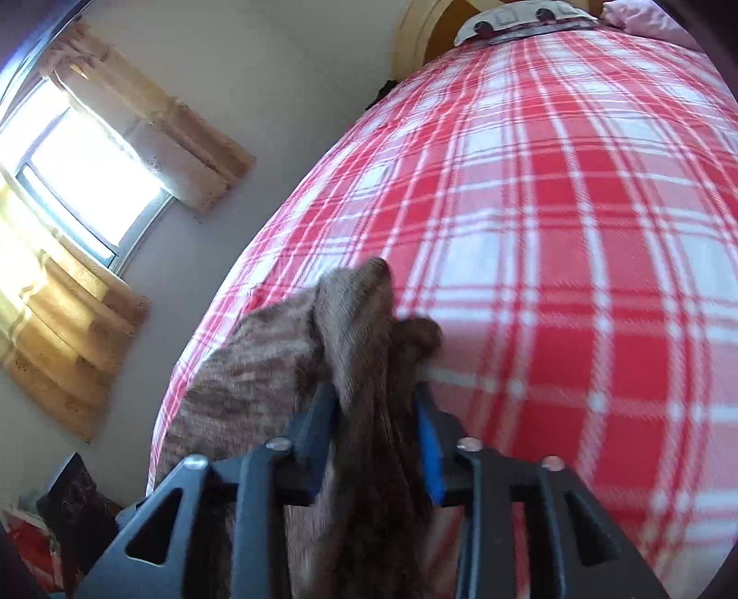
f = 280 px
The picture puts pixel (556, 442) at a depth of 0.09 metres.
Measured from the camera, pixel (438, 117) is 0.37 metres away.
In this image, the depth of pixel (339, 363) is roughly 0.12 metres.
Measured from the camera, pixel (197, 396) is 0.18 metres away.
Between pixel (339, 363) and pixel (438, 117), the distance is 0.44 metres.
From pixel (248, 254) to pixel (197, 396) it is 0.42 metres.
